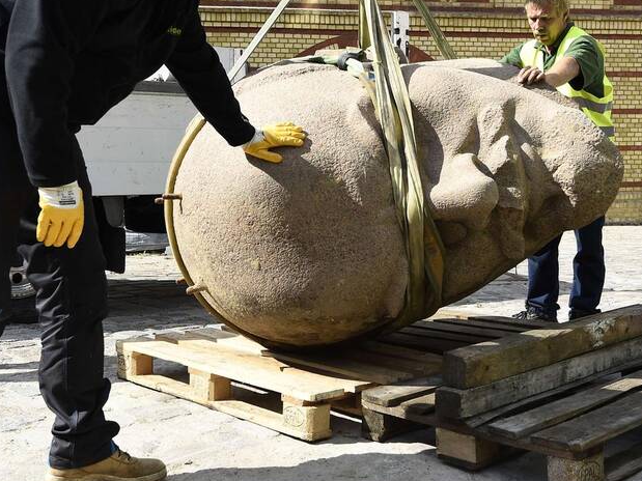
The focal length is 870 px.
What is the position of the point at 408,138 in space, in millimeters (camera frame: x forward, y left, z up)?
(3443, -349, 409)

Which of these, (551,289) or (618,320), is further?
(551,289)

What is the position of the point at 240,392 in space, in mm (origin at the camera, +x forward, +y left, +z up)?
(4086, 372, -702)

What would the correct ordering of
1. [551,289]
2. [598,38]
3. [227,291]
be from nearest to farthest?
1. [227,291]
2. [551,289]
3. [598,38]

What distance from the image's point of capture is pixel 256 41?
4.34 m

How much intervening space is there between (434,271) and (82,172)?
142 cm

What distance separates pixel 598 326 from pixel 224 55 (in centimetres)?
717

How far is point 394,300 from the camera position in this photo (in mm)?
3498

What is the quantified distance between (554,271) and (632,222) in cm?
934

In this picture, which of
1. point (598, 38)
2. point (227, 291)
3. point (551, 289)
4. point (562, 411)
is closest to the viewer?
point (562, 411)

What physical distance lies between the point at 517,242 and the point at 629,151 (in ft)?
36.5

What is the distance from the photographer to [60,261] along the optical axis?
2.88 metres

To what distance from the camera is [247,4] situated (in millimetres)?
12921

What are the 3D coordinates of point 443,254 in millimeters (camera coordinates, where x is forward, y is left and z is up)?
(3510, -498, -57)

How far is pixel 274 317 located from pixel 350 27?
1023 cm

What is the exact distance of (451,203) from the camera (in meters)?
3.35

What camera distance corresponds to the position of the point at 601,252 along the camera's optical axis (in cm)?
514

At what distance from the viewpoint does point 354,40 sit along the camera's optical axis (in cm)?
1294

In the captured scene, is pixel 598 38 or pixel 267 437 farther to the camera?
pixel 598 38

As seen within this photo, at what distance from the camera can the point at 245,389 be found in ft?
13.6

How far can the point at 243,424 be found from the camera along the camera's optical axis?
3655 mm

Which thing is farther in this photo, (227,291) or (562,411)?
(227,291)

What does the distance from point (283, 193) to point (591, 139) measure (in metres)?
1.32
